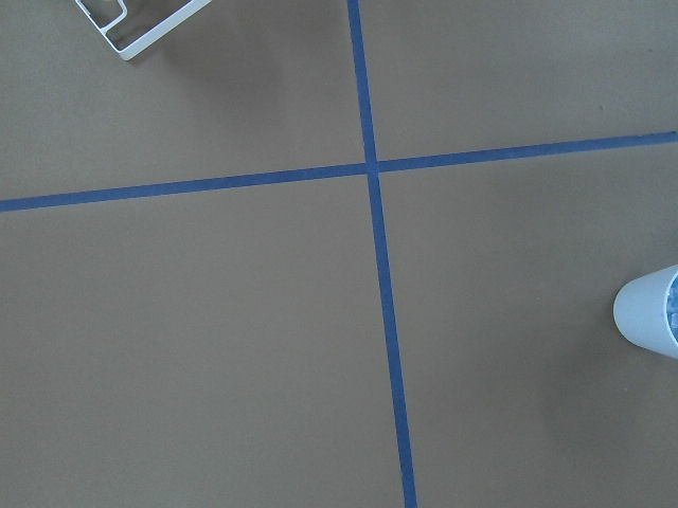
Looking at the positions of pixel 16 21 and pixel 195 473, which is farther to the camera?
pixel 16 21

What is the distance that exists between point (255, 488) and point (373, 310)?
0.171 meters

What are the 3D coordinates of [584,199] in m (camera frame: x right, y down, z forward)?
(0.208, -0.049, 0.419)

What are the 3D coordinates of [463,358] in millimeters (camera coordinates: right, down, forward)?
(102, 84, 406)

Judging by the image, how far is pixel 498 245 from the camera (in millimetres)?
415

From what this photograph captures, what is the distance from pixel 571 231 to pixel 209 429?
343 millimetres

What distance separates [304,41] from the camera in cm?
43.2

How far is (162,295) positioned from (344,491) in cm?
21.8

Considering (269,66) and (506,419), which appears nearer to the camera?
(506,419)

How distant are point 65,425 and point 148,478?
8.1 cm

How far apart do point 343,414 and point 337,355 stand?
0.157ft

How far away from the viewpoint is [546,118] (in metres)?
0.425

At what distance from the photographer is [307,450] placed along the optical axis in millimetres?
398

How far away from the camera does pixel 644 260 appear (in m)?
0.414

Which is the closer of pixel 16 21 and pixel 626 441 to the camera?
pixel 626 441

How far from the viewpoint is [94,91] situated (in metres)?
0.429

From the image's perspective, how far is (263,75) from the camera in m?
0.429

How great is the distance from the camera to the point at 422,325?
40.8 centimetres

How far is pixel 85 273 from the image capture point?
1.354 ft

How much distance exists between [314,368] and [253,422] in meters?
0.065

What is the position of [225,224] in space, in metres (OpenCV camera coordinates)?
(-0.097, -0.027, 0.417)
